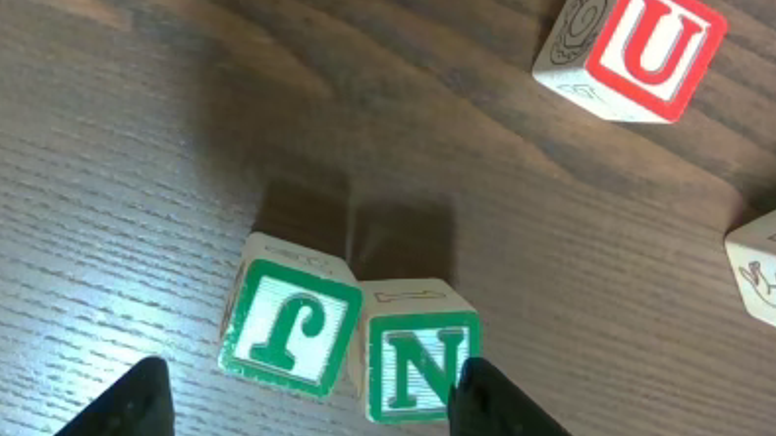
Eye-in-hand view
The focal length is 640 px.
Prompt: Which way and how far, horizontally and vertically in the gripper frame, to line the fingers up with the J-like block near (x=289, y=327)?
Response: Left 3 millimetres, then down 32 millimetres.

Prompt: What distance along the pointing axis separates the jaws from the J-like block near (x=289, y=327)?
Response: 54 millimetres.

